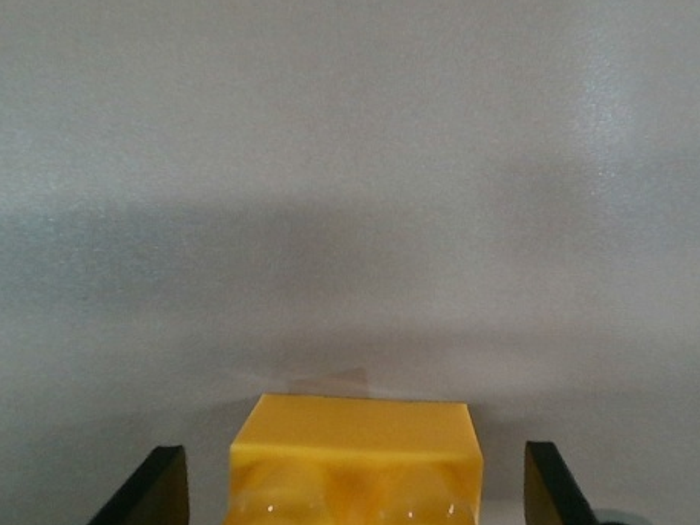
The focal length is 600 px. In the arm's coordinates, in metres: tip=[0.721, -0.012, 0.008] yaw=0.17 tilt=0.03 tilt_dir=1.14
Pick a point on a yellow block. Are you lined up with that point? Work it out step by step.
Yellow block: pixel (345, 482)
Spot straight below the gripper: (358, 457)
Offset right in the picture ≈ -0.002 m
Offset up in the picture ≈ 0.001 m
Picture right, in the arm's axes = (cos(yaw), sin(yaw)) = (cos(0.17), sin(0.17)) = (0.986, 0.169)
Picture up, in the arm's axes = (-sin(yaw), cos(yaw)) = (-0.169, 0.986)
Move = offset right * picture right + offset up * picture up = -0.002 * (0.986, 0.169) + 0.001 * (-0.169, 0.986) = (-0.002, 0.001) m
Target = tip + move = (0.721, -0.012) + (-0.002, 0.001) = (0.719, -0.011) m
Length of the move = sqrt((-0.002)^2 + 0.001^2) = 0.002 m
Lined up (within 0.02 m)? 0.002 < 0.02, so yes
